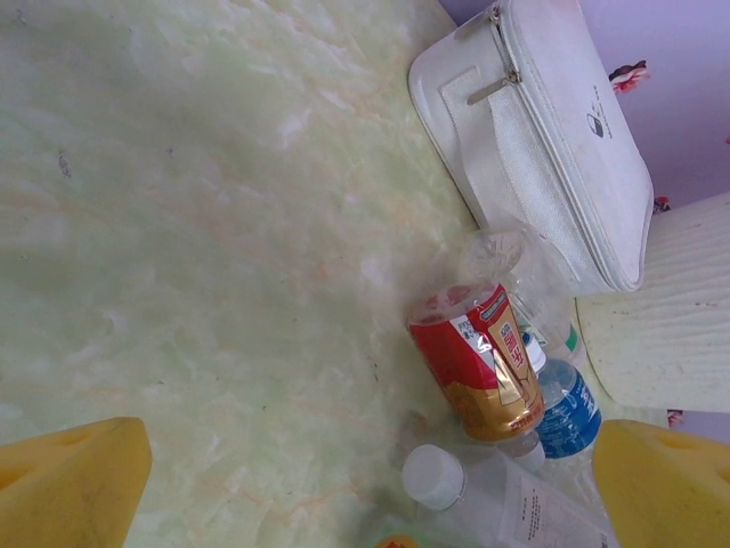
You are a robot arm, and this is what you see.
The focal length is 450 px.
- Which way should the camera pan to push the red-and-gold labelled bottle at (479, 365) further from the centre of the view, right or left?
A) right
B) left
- B)
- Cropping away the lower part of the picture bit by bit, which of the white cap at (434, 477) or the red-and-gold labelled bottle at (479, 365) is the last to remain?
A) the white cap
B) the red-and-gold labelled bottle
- B)
